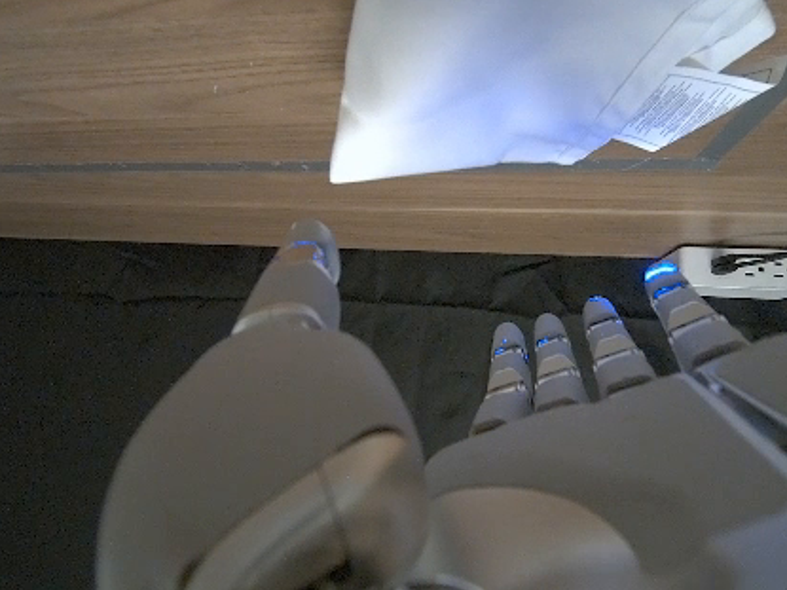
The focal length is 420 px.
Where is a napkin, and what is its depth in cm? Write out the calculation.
Pixel: (556, 42)
Opposite edges: (346, 60), (736, 60)
Size in pixels = 736 - 346 = 390 px
Real size ≈ 15.7 cm
Depth = focal length × real size / size in pixels = 420 × 15.7 / 390 = 16.9 cm
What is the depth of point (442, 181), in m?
0.36
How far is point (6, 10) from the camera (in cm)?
20.5
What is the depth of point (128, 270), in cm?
78.5
